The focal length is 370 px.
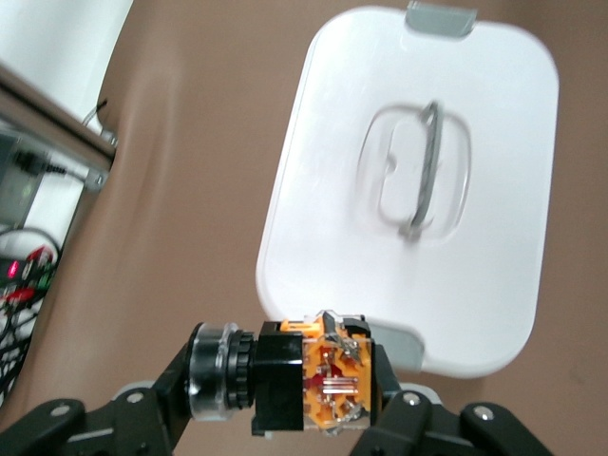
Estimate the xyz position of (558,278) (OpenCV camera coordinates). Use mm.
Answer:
(309, 58, 449)

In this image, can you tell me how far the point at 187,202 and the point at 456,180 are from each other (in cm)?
33.8

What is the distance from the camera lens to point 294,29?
0.54m

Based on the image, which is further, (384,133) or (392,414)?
(384,133)

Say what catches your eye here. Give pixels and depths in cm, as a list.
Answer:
- orange switch (310, 375): 12.6 cm

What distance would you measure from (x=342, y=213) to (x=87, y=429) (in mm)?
253

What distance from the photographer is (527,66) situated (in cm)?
34.4

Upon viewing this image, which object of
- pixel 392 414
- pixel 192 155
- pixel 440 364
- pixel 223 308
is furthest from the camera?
pixel 192 155

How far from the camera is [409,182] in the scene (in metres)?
0.33

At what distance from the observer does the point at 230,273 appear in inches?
18.73

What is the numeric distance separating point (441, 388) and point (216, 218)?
0.35 metres

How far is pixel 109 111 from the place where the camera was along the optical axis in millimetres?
515

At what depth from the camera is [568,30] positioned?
20.05 inches

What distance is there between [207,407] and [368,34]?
0.35m

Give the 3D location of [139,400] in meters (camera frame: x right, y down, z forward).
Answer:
(-0.050, 0.050, 0.109)

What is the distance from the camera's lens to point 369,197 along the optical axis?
32.9cm

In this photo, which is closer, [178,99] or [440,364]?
[440,364]

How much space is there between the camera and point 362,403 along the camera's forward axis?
0.413 ft
